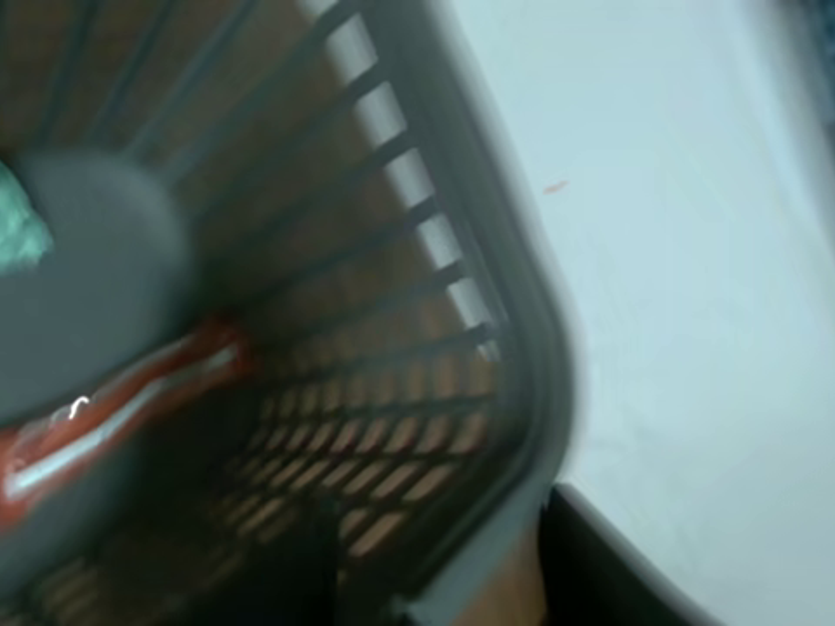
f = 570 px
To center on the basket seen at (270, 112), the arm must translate left.
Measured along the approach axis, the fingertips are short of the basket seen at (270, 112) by 0.267m.
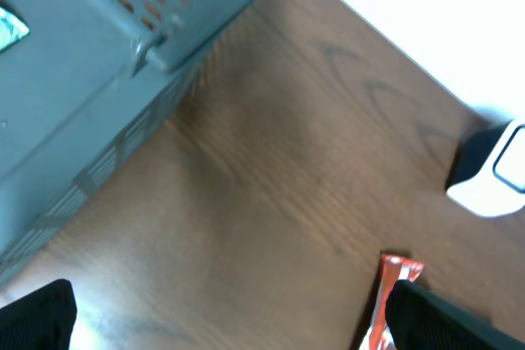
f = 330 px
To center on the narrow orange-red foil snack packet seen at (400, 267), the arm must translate right.
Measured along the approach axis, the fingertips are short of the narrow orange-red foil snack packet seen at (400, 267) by 0.267m.
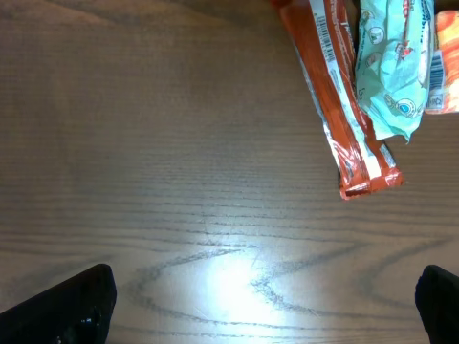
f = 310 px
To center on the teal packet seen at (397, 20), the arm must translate right.
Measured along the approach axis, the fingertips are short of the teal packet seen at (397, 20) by 0.158m.
